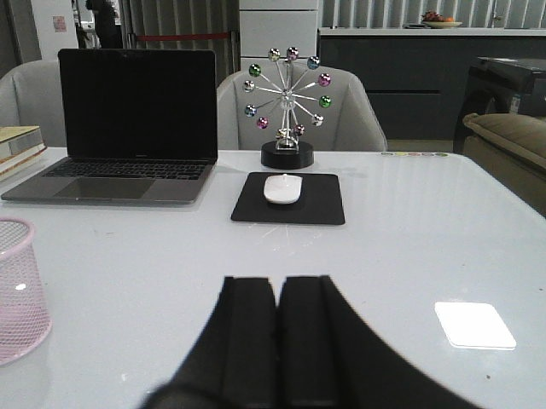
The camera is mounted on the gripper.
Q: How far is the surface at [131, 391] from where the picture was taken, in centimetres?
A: ~32.7 centimetres
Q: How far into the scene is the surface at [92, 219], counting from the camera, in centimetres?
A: ~60.0 centimetres
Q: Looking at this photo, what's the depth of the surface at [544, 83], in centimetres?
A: ~156.8 centimetres
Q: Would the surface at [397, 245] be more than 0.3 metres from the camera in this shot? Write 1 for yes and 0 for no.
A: 1
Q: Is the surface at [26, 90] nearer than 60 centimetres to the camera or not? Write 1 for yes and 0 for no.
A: 0
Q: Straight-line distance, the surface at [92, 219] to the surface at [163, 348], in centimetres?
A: ~29.7 centimetres
